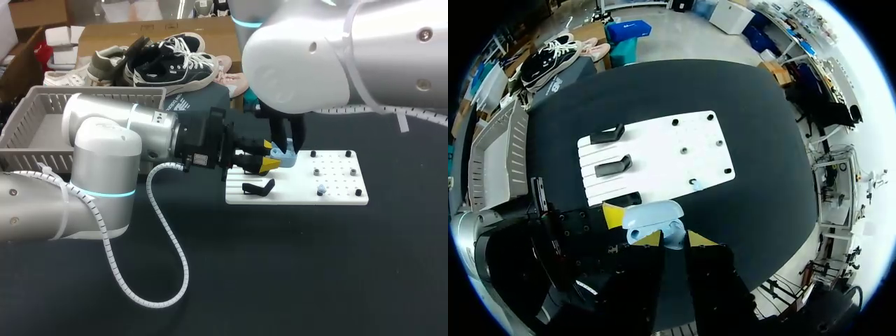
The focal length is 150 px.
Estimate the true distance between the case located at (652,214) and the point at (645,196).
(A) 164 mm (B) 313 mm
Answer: A
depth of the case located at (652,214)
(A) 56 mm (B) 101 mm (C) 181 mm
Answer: B
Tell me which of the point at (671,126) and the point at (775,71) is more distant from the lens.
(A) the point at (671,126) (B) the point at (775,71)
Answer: B
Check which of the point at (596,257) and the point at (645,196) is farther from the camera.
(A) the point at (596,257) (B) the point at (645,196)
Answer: B
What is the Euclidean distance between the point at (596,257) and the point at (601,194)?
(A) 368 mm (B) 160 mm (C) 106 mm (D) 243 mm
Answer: B
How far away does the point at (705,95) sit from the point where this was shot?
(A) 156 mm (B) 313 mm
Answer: B
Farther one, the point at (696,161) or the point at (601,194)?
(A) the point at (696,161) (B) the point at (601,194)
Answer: A
